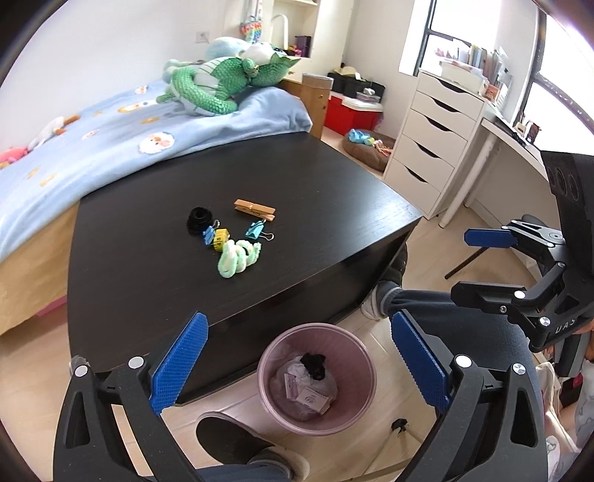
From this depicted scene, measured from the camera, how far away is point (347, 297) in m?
0.525

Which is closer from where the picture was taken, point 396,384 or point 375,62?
point 396,384

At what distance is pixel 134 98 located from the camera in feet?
2.517

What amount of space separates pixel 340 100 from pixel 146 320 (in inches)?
68.21

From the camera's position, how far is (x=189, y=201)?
326 millimetres

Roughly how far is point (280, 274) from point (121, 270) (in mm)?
211

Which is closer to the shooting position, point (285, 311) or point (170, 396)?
point (170, 396)

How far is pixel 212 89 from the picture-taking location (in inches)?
17.76

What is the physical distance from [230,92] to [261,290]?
56.2 cm

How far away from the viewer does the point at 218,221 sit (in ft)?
0.997

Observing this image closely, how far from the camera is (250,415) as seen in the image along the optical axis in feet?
1.447

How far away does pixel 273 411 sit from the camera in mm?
298

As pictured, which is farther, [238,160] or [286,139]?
[286,139]

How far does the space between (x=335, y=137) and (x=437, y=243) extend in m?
1.062

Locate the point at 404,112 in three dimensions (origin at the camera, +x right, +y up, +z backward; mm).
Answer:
(794, 1049, -1365)

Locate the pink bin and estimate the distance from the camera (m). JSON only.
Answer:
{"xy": [356, 356], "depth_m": 0.402}

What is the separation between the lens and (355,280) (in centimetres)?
45.6

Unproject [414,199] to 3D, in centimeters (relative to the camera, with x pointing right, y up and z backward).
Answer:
(59.8, 26.9, -106.3)
